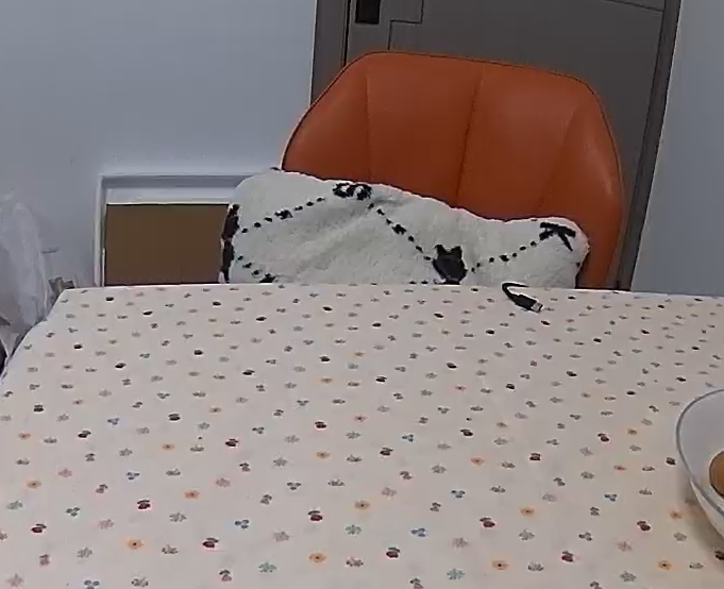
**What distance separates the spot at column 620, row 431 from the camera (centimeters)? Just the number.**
49.1

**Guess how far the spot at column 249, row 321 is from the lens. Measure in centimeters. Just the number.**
60.4

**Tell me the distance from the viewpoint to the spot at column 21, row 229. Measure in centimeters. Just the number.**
159.1

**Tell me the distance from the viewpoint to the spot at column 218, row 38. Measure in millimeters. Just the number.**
1738

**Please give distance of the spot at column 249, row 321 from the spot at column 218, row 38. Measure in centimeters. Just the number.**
131.1

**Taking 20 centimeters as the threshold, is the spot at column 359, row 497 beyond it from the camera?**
yes

